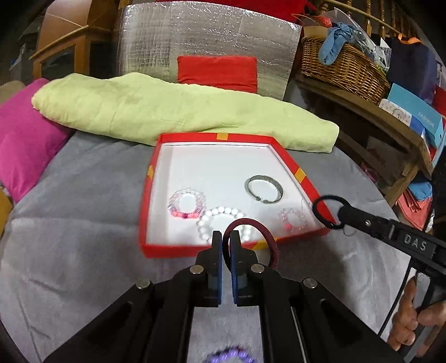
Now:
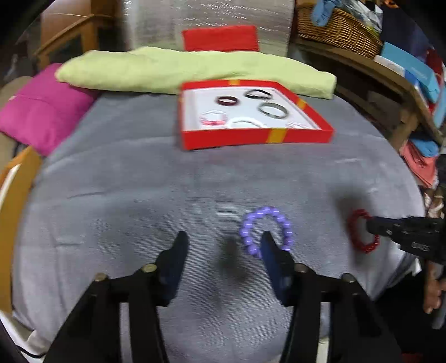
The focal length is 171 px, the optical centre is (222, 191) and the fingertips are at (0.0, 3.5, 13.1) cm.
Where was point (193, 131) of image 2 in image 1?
[153, 245]
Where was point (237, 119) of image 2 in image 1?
[216, 210]
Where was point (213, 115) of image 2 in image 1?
[187, 198]
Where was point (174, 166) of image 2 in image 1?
[132, 278]
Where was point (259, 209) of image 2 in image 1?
[224, 352]
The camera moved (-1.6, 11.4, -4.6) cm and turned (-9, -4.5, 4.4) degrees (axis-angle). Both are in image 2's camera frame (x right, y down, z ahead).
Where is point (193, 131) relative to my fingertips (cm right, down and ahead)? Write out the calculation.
Match in image 1: (153, 245)
Lens distortion: too large to triangulate
Estimated depth ≈ 21.4 cm
Right of the camera ≈ -3.9 cm
Down from the camera ≈ -8.0 cm
From the fingertips = (right, down, depth) - fingertips = (-3.9, -8.0, 21.4) - (0.0, 3.5, 13.1) = (-3.9, -11.5, 8.3) cm
Between the fingers? no
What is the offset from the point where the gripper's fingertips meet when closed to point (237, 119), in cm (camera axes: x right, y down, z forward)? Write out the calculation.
Match in image 1: (216, 210)
Lens distortion: too large to triangulate
Estimated depth ≈ 27.7 cm
Right of the camera ≈ 2.6 cm
Down from the camera ≈ -12.6 cm
From the fingertips = (right, down, depth) - fingertips = (2.6, -12.6, 27.7) - (0.0, 3.5, 13.1) = (2.6, -16.1, 14.6) cm
Between the fingers? no
